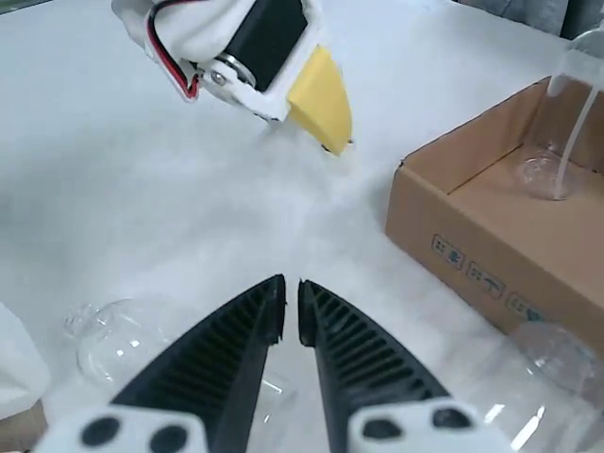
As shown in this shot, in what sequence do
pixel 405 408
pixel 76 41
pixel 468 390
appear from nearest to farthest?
pixel 405 408
pixel 468 390
pixel 76 41

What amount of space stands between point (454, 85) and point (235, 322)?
0.344m

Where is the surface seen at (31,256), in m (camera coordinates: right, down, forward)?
(-0.164, 0.017, 0.251)

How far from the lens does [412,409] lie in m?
0.078

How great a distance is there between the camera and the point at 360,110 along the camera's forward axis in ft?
1.168

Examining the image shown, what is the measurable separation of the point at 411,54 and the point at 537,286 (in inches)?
11.64

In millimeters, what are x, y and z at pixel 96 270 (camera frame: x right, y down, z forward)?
(-122, 25, 244)

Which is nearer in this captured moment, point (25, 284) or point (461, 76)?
point (25, 284)

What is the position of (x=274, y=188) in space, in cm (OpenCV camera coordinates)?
(-2.4, -2.6, 29.2)

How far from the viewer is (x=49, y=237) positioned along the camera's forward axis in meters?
0.260

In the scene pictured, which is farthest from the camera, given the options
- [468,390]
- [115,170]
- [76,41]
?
[76,41]

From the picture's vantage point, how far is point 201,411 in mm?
81

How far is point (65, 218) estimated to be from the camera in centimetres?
27.0

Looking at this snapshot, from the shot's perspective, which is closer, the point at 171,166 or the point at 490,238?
the point at 490,238

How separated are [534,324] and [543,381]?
2.7 cm

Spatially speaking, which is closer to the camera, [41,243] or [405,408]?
[405,408]

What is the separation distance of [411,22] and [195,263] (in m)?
0.372

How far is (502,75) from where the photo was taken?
39.4 centimetres

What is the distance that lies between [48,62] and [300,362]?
38.2cm

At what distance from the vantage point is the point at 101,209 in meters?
0.276

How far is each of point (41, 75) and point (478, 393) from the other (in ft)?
1.408

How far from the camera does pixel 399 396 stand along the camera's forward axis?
8.4 cm

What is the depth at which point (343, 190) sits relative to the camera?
292mm
